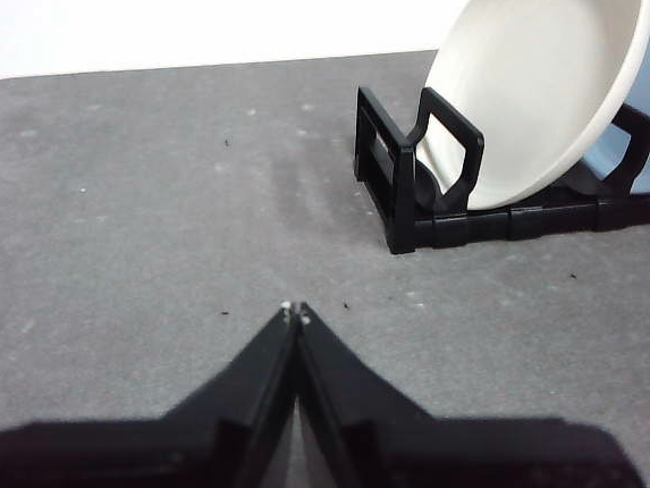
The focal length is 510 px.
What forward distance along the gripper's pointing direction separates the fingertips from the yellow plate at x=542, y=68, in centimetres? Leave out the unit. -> 25.4
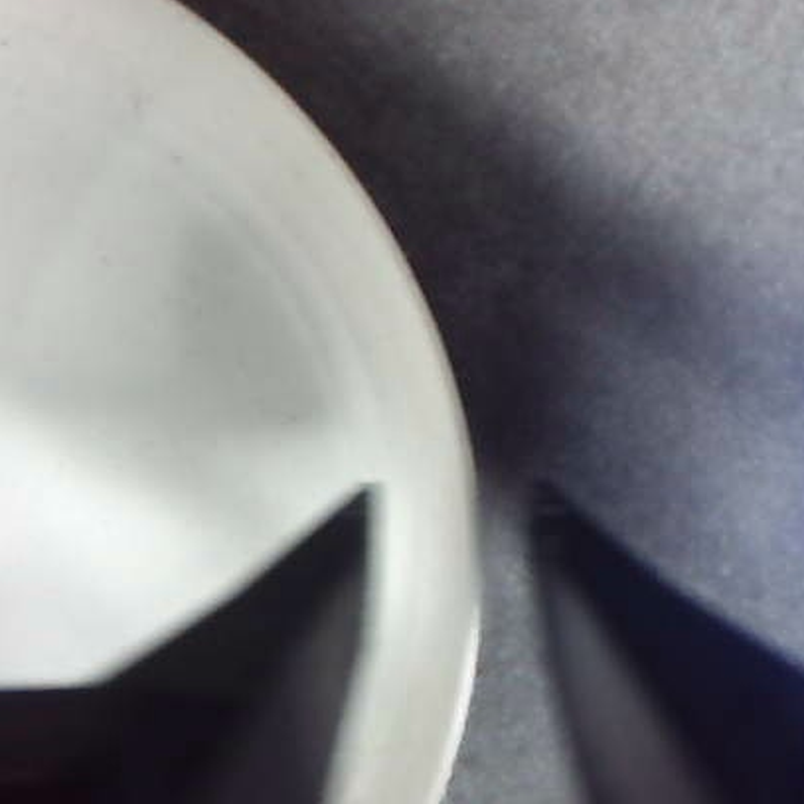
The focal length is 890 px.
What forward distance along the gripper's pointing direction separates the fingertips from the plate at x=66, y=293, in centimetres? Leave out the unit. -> 3.1
